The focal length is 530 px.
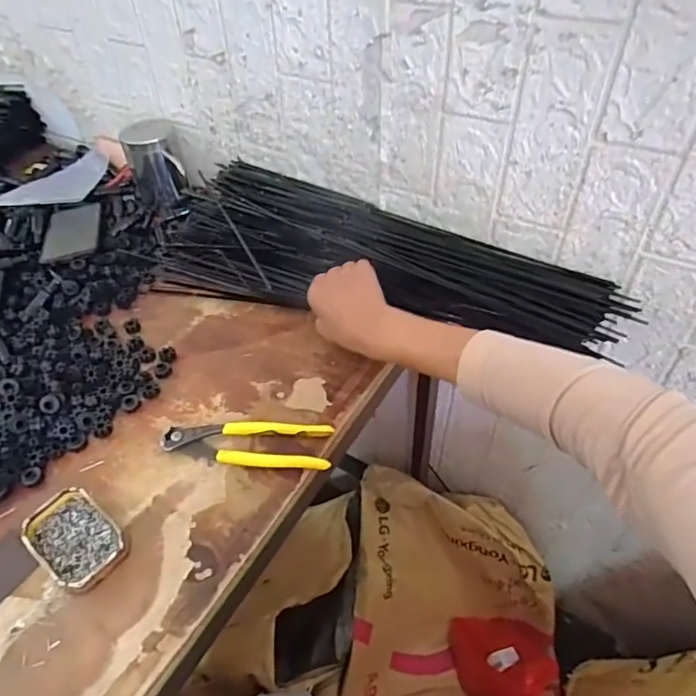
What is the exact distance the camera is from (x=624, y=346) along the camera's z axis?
0.624m

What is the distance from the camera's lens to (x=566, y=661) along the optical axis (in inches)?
42.83

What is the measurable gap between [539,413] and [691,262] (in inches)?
10.26

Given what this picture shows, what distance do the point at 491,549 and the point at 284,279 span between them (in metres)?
0.609

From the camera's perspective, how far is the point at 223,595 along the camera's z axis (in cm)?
42.9

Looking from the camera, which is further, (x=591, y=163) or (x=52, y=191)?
(x=52, y=191)

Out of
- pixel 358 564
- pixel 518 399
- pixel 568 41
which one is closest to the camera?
pixel 518 399

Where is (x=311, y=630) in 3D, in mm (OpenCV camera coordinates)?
(-64, 486, 904)

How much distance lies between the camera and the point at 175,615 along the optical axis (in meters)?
0.415

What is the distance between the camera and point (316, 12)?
1.857 feet

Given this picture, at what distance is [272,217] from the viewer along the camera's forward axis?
680 millimetres

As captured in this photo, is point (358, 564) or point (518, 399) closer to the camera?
point (518, 399)

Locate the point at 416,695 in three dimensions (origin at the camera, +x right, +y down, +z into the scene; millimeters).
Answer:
(126, 646, 980)

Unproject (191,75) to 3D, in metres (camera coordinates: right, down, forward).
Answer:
(-0.209, -0.362, 0.706)

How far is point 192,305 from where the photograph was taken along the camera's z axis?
26.15 inches

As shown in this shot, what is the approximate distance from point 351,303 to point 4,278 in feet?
1.459

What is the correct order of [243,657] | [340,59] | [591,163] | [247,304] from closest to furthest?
[591,163]
[340,59]
[247,304]
[243,657]

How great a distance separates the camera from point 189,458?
51.0cm

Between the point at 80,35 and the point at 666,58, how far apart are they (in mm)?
748

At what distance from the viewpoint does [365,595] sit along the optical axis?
932 mm

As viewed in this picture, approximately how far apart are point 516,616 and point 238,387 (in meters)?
0.749

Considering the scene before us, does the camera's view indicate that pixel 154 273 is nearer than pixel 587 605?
Yes

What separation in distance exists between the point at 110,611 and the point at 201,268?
1.333 feet
